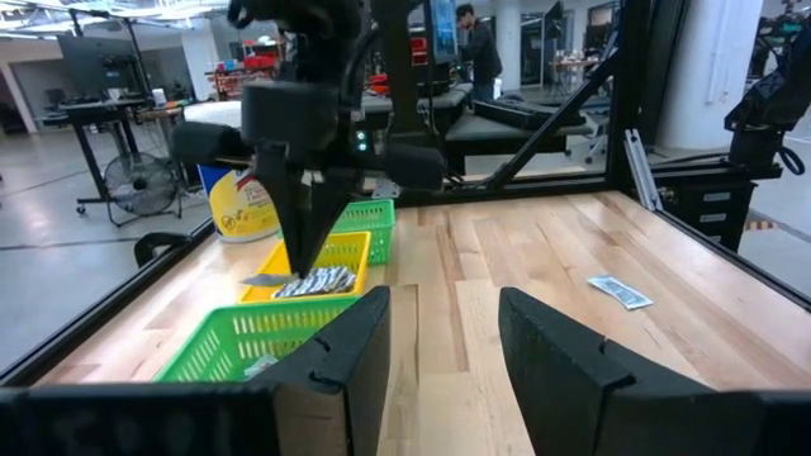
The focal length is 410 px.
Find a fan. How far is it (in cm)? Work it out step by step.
Location: (140, 176)
Endpoints: (107, 191), (175, 179)
Apparent span = sqrt((175 - 107)^2 + (191 - 179)^2) = 69 px
Real span ≈ 55.2 cm
Distance from the camera = focal length * real span / apparent span = 410 * 55.2 / 69 = 328.0 cm
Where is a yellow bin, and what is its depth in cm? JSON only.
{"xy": [345, 252], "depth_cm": 56.6}
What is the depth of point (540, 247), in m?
0.603
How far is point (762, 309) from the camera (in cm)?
42.5
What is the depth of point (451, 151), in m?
1.117
